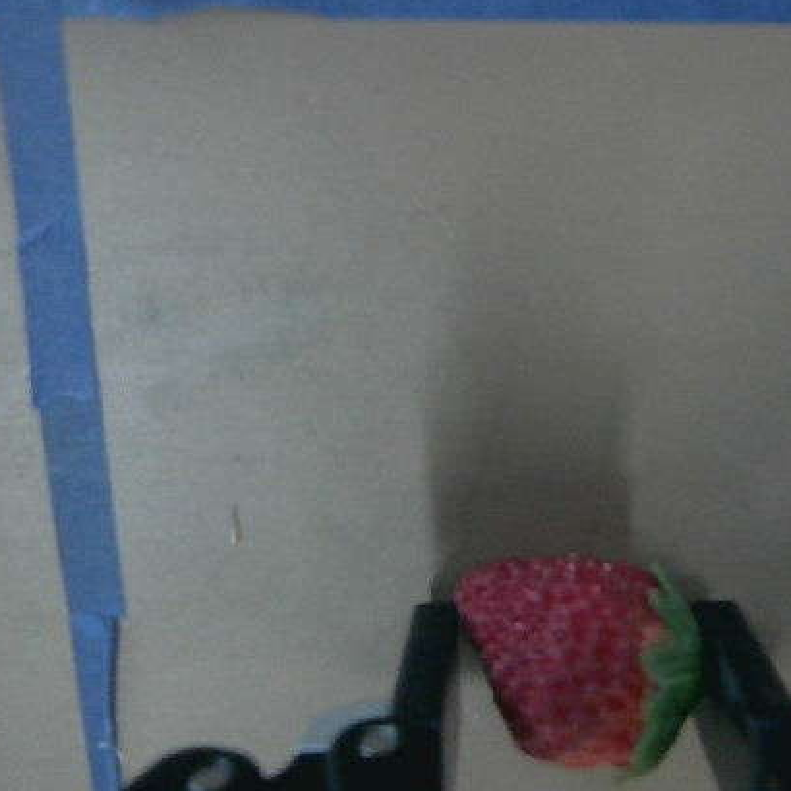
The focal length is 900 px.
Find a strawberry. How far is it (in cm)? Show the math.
Position in the image: (586, 641)
Endpoints: (478, 648), (699, 678)
Apparent size = sqrt((699 - 478)^2 + (678 - 648)^2) = 223 px
Physical size: about 3.3 cm
Distance from the camera = focal length * physical size / apparent size = 900 * 3.3 / 223 = 13.3 cm
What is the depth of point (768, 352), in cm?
14.2
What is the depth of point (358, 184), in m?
0.135
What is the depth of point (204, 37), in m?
0.129
